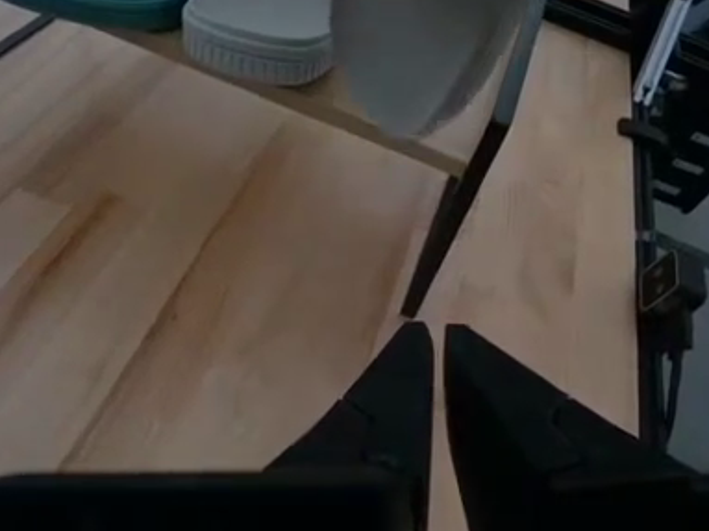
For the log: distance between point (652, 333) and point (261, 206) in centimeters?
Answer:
32.5 cm
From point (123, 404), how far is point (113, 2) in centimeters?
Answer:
22.0 cm
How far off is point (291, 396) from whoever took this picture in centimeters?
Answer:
38.2 cm
